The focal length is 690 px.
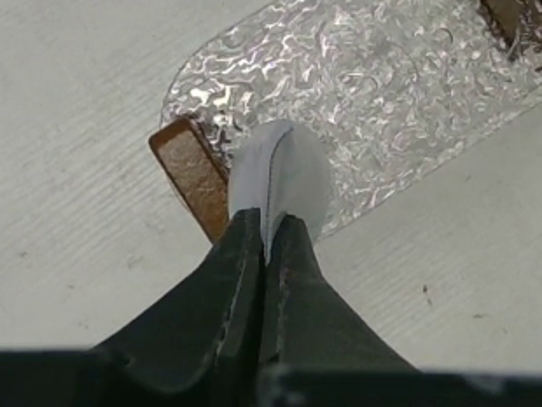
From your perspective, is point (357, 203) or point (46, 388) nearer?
point (46, 388)

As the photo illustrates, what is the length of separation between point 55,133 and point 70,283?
7.7 cm

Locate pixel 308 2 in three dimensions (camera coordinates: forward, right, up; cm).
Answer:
(34.9, 1.9, 10.4)

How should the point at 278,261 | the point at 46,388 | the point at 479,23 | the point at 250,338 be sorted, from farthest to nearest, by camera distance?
the point at 479,23, the point at 278,261, the point at 250,338, the point at 46,388

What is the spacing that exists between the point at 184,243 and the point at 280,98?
8.9 centimetres

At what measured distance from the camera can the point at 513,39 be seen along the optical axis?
12.94 inches

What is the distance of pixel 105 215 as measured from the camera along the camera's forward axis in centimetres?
35.6

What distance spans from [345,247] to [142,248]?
10.4 centimetres

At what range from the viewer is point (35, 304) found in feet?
1.177

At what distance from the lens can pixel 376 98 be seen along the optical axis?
0.352 meters

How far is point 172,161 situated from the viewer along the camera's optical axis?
272mm

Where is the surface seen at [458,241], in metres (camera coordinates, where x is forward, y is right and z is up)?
(0.359, 0.098, -0.020)

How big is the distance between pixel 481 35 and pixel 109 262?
0.736 feet

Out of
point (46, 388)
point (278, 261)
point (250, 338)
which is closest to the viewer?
point (46, 388)

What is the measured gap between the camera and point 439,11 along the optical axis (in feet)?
1.141

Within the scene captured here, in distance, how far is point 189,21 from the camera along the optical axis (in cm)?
35.0

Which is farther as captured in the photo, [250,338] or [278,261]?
[278,261]

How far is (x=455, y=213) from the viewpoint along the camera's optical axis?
35.8 centimetres

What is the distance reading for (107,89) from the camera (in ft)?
1.154

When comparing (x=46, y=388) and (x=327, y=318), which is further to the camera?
(x=327, y=318)

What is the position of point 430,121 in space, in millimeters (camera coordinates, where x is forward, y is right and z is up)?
(353, 83, 43)

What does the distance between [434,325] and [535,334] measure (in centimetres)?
5.4

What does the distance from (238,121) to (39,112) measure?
0.102m
